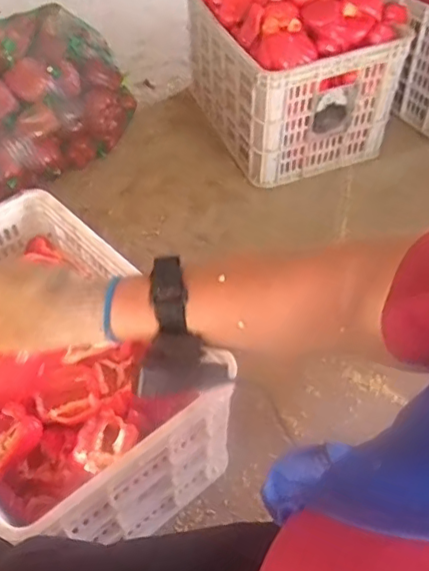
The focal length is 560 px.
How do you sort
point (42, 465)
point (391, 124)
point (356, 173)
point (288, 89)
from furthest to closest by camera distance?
point (391, 124), point (356, 173), point (288, 89), point (42, 465)

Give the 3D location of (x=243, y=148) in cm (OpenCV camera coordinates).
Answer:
(6.9, -34.4, 146.7)

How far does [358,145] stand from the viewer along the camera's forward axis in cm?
144.6

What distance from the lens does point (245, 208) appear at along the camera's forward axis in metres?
1.247

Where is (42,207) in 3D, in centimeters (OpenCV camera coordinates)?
(-29.5, -13.3, 95.2)

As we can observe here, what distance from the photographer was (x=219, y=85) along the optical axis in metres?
1.420

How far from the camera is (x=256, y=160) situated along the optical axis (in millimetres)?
1387

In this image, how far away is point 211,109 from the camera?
1.503 meters

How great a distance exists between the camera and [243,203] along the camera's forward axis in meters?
1.246

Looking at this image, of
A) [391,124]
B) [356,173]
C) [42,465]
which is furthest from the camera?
[391,124]

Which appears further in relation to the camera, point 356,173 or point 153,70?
point 153,70

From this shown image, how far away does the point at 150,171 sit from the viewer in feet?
4.681

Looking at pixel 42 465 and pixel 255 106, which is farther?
pixel 255 106

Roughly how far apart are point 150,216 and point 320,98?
1.486 feet

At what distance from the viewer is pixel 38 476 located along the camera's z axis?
2.289 feet

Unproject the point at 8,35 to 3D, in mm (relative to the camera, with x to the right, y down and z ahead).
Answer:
(-486, -586, 1325)

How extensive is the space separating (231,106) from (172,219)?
0.307 metres

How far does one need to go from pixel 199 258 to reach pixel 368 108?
1.710 ft

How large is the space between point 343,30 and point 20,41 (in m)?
0.715

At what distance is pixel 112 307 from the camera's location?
425mm

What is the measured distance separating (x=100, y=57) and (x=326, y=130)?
58.6 centimetres

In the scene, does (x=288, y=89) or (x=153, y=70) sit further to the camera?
(x=153, y=70)

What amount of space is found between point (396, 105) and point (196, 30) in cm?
54.9
